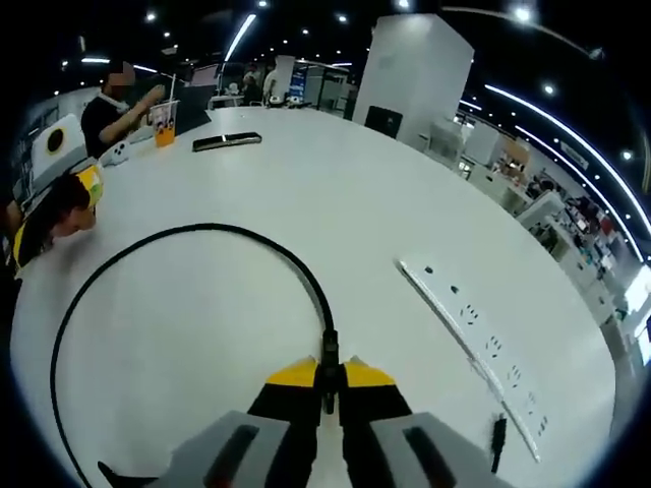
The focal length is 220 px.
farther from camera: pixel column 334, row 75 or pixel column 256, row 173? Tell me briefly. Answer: pixel column 334, row 75
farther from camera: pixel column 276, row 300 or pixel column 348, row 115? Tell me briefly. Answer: pixel column 348, row 115
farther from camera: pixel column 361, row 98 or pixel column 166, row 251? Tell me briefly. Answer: pixel column 361, row 98
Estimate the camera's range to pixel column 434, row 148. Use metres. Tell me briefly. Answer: The depth is 1.83 metres.
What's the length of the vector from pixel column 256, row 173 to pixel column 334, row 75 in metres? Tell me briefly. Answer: Best guess: 6.27 metres.
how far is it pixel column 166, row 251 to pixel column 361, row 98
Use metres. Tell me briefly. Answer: 3.18 metres
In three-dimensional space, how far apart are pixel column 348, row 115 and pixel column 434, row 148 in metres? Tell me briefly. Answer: My estimate is 1.82 metres.
